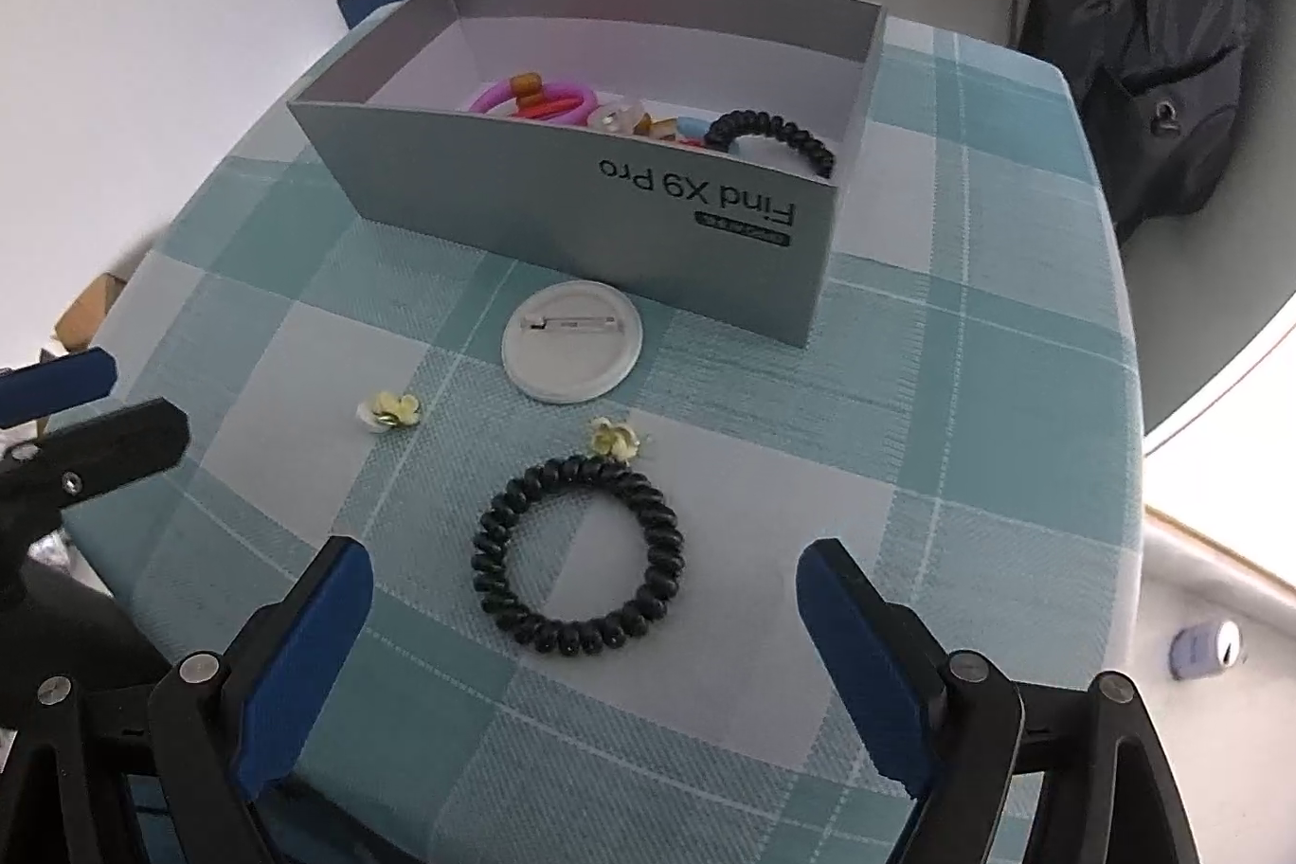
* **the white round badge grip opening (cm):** 4.3
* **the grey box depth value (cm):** 15.0
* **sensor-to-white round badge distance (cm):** 17.2
